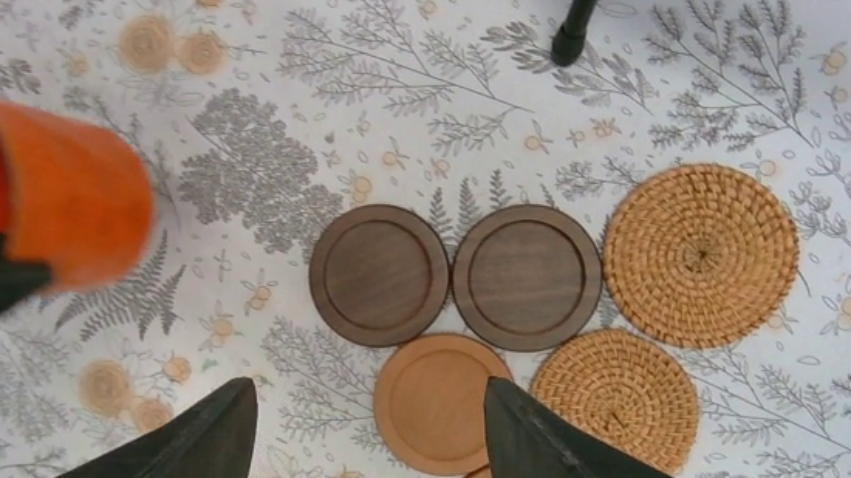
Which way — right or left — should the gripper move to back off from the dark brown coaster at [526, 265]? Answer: left
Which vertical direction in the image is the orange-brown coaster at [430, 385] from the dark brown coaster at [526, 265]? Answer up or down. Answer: down
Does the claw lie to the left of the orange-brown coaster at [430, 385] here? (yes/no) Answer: yes
